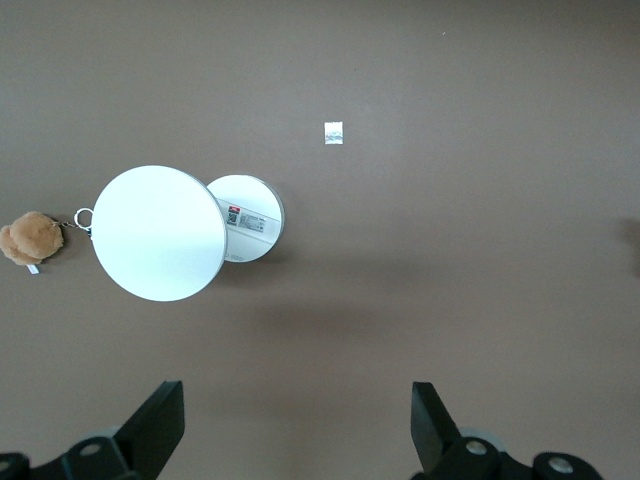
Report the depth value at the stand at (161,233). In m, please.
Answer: 0.327 meters
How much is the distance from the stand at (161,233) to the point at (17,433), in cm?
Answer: 53.1 centimeters
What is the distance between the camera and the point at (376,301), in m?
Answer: 0.565 meters
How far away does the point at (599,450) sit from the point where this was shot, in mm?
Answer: 602 millimeters
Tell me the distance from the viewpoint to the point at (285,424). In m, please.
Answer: 0.597 meters
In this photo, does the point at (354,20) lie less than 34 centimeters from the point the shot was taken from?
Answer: no
